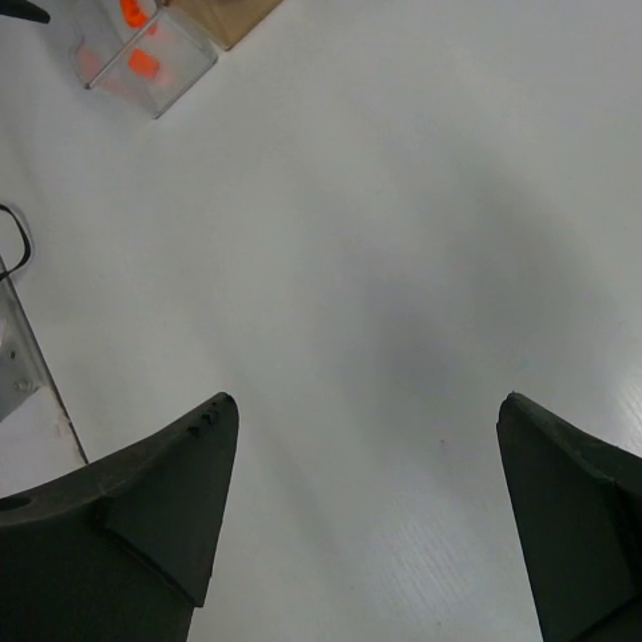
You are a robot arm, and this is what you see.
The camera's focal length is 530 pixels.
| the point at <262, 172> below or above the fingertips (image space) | above |
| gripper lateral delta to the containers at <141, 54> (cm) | 16 left |
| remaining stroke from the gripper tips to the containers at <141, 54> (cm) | 30 |
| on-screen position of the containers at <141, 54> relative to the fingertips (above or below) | above |
